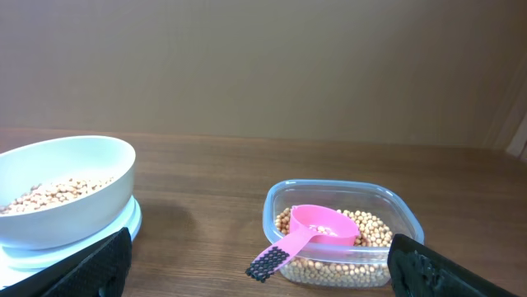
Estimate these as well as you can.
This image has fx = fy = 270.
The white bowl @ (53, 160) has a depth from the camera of 14 in.
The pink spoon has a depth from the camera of 13 in.
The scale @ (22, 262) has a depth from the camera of 10 in.
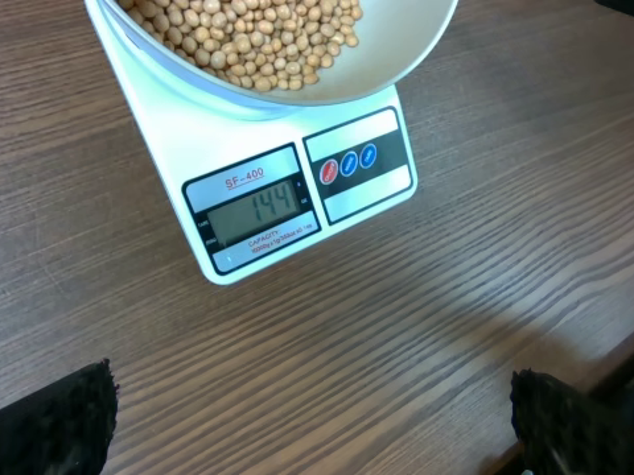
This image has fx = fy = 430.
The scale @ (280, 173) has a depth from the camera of 10 in.
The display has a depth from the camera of 9 in.
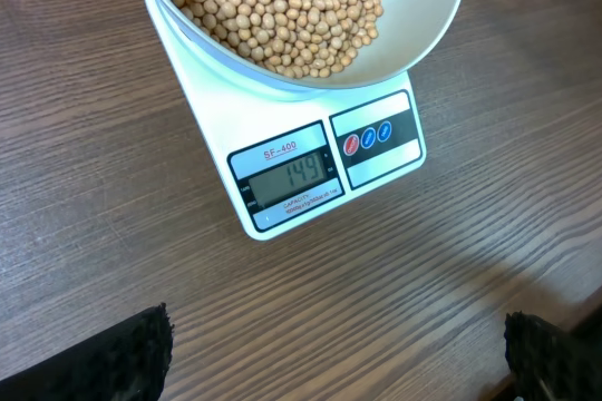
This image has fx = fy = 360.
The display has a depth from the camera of 9 in.
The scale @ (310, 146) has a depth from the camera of 10 in.
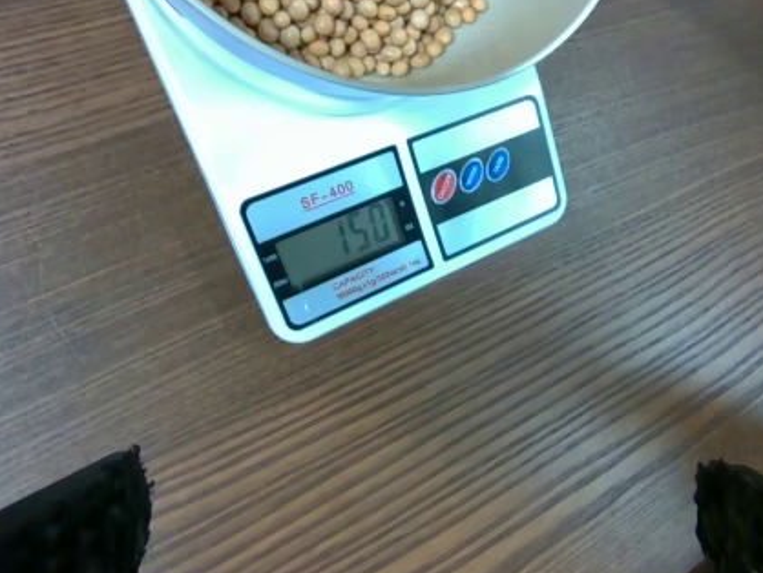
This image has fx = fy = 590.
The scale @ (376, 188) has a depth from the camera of 10 in.
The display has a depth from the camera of 9 in.
